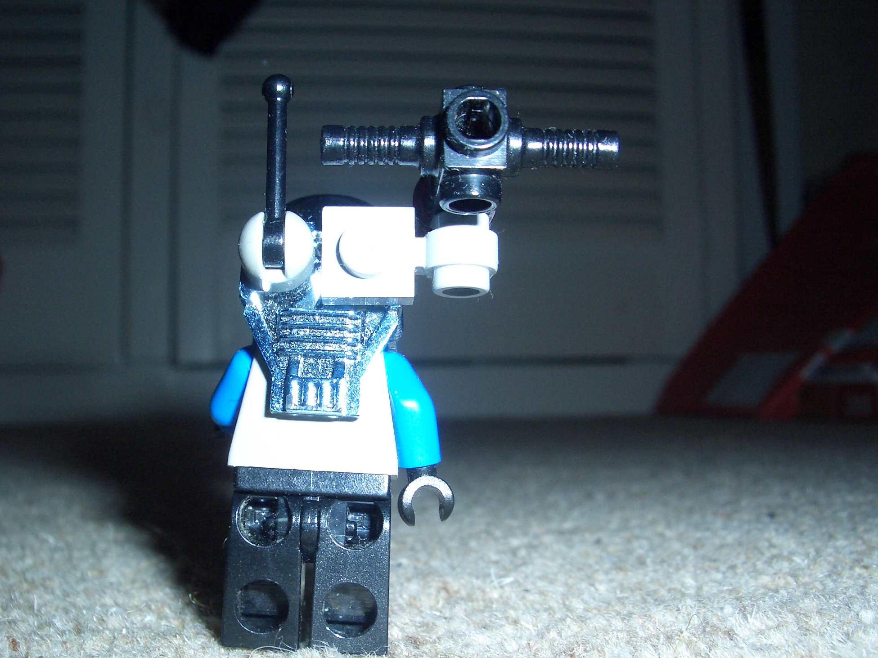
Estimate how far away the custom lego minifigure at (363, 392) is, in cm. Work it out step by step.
Endpoints: (447, 89), (355, 652)
Physical size ~ 5.3 cm
Apparent size = sqrt((447 - 355)**2 + (652 - 89)**2) = 570 px
Focal length ~ 1050 px
Depth = focal length * physical size / apparent size = 1050 * 5.3 / 570 = 9.8 cm
